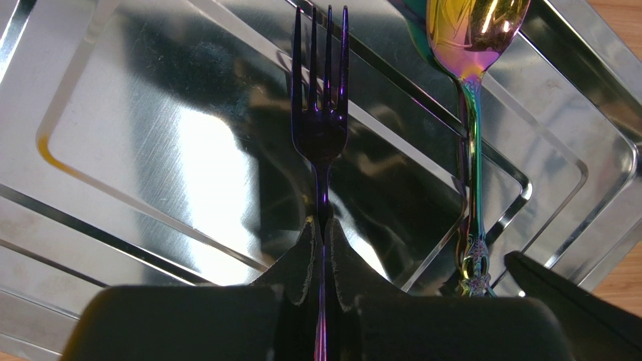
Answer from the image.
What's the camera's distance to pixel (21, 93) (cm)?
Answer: about 12.0 cm
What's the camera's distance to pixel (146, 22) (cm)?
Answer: about 11.9 cm
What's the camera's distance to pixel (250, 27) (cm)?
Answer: about 12.4 cm
